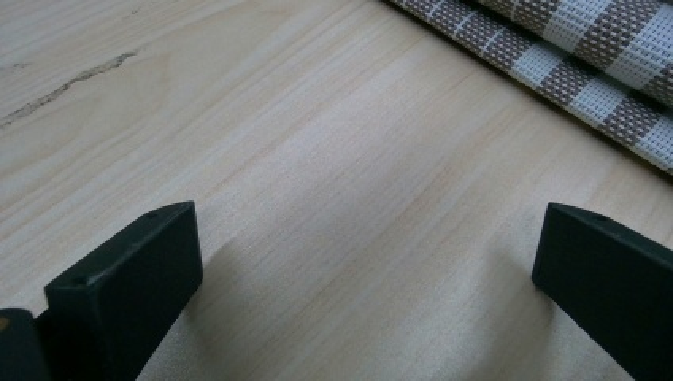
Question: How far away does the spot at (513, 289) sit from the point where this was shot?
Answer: 0.098 metres.

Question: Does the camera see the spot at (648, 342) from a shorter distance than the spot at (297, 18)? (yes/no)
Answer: Yes.

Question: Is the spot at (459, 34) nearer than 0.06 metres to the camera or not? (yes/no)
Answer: No.

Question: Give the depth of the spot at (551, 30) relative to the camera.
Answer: 0.118 metres.

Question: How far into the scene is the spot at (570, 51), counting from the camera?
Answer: 0.118 metres.

